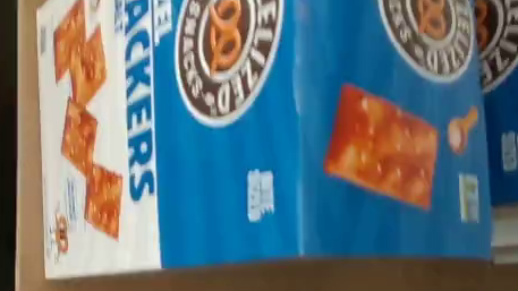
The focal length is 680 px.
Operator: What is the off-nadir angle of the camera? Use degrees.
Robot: 36
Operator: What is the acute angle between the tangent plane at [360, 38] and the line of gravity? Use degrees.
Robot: 82
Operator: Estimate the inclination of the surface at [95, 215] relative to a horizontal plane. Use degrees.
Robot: 89
